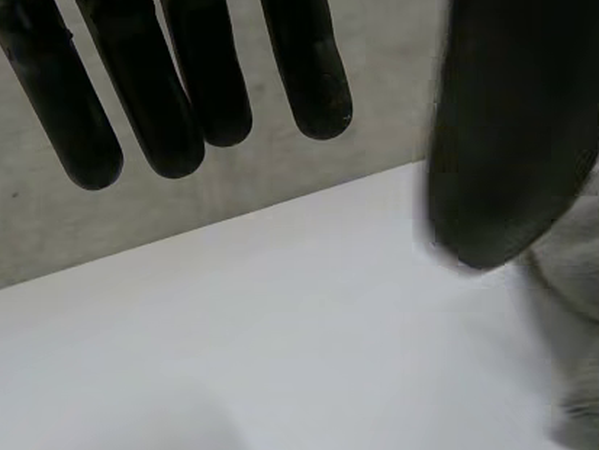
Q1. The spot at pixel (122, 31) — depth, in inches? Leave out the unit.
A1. 5.1

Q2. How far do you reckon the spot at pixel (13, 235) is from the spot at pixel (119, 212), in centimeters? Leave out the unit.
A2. 12.1

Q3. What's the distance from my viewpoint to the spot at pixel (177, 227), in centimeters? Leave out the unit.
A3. 71.1

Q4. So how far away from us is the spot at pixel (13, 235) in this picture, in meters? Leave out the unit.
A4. 0.635

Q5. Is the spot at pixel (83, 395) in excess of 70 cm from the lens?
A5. no

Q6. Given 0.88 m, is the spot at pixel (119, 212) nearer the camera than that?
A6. yes

